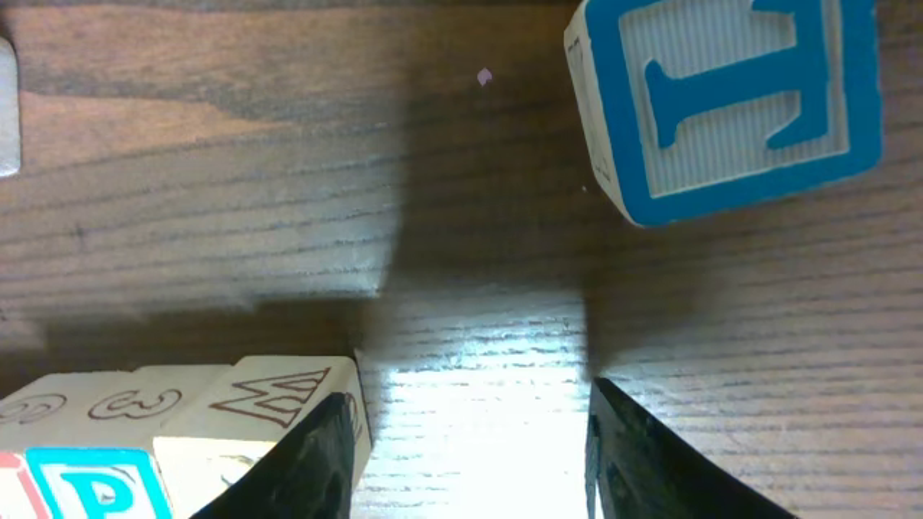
Own-frame vertical fingertip shift toward the blue cube at (729,101): up
lateral correction for the yellow-faced cube at (247,420): left by 4.0 cm
vertical aim offset for the yellow-faced cube at (247,420), gripper frame: up by 0.5 cm
the blue cube at (729,101) lateral side vs the fingertips: right
